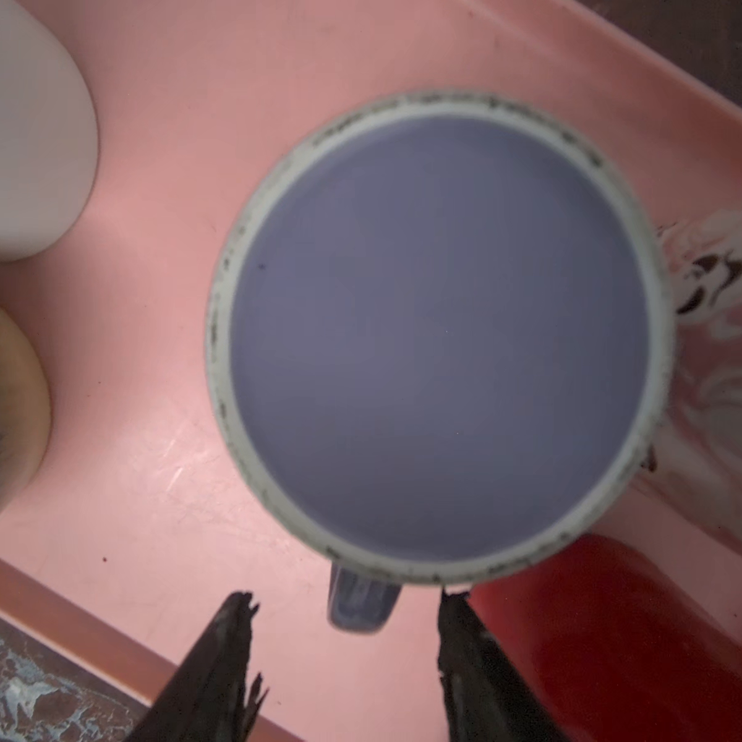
**Question:** I'm trying to figure out the layout here. Is the pink tray seen at [117, 552] on the left or the right of the lavender mug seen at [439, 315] in the photo?
**Answer:** left

**Question:** How does the lavender mug compare with the pink tray seen at [117, 552] in distance from the camera? Answer farther or closer.
**Answer:** closer

**Question:** Is the lavender mug narrow enough for the robot's fingers, which open to 3 centimeters? Return a boolean.
**Answer:** false

**Question:** The lavender mug stays where it is. Does the pink tray seen at [117, 552] need to move up or down in the image to get there?
**Answer:** up

